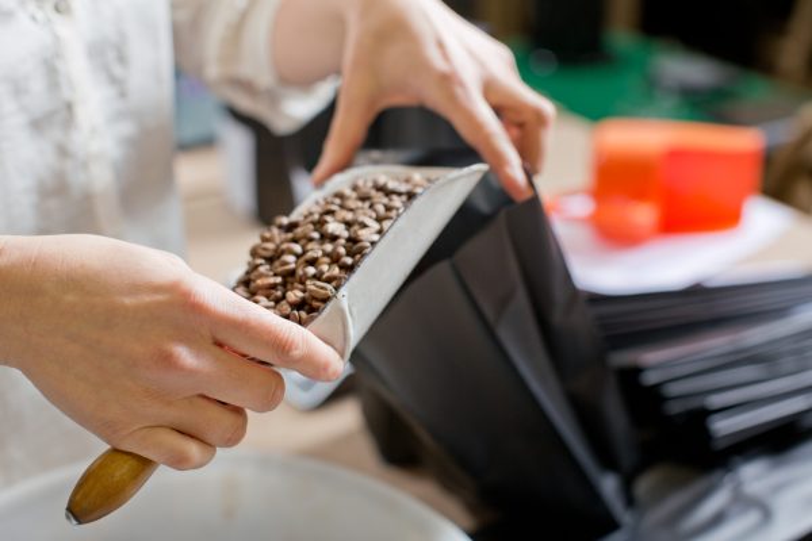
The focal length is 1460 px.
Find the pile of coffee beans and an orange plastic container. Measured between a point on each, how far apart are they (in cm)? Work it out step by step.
Pile of coffee beans: at (324, 245), depth ≈ 87.2 cm
Orange plastic container: at (671, 176), depth ≈ 141.2 cm
Difference across the image ≈ 31.5 cm
Depth difference = 141.2 - 87.2 = 54.0 cm
Total distance = sqrt(difference across the image^2 + depth difference^2) = sqrt(31.5^2 + 54.0^2) = 62.5 cm
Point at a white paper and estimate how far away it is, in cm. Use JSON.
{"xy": [667, 253], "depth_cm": 138.7}
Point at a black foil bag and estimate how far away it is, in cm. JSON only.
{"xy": [501, 375], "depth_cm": 95.4}
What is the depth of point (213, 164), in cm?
159.3
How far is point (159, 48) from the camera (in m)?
1.04
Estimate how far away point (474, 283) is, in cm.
93.0
